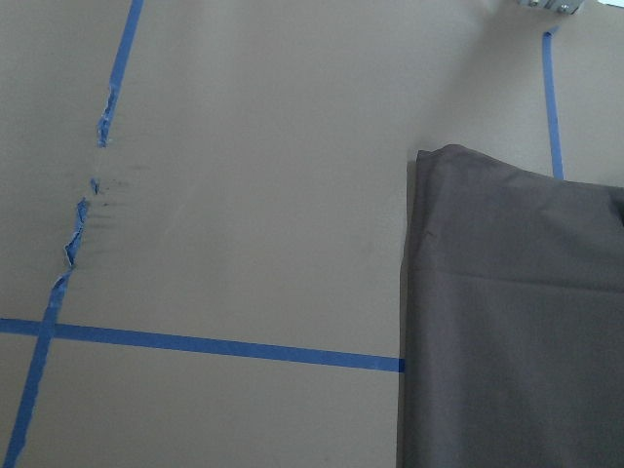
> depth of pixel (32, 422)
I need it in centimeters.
29 centimeters or so.
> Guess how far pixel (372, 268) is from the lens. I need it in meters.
I'd estimate 0.36 meters.
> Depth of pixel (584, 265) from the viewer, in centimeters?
Its depth is about 39 centimeters.
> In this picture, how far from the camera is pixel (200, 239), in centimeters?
Looks like 35 centimeters.
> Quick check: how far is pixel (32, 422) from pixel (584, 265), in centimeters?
Looks like 44 centimeters.
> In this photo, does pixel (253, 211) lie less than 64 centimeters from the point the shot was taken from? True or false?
true
